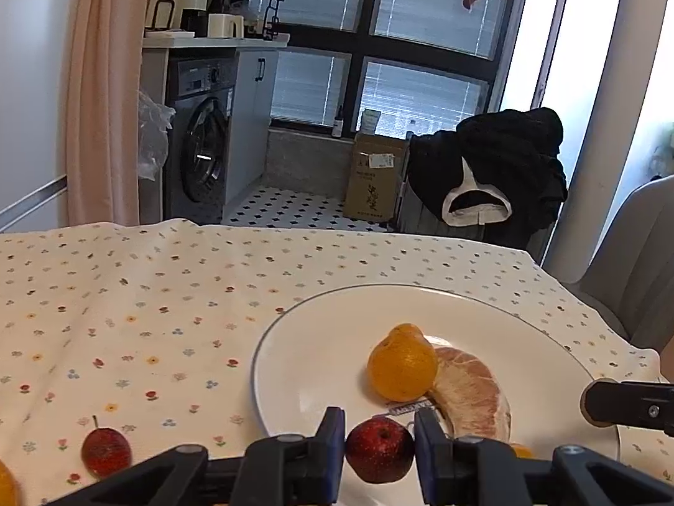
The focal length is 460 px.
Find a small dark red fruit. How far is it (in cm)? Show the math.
Location: (379, 449)
Edges: (351, 467), (411, 435)
Apparent size = sqrt((411 - 351)**2 + (467 - 435)**2) = 68 px
Real size ~ 2.0 cm
Depth = focal length * real size / apparent size = 460 * 2.0 / 68 = 13.5 cm
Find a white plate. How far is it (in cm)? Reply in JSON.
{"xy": [313, 354], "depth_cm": 27.2}
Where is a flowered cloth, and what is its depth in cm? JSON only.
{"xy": [76, 317], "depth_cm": 28.1}
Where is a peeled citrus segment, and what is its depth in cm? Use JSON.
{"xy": [474, 401], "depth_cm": 26.2}
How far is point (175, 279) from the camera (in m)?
0.354
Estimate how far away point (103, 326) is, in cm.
27.3
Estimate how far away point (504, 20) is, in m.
2.219
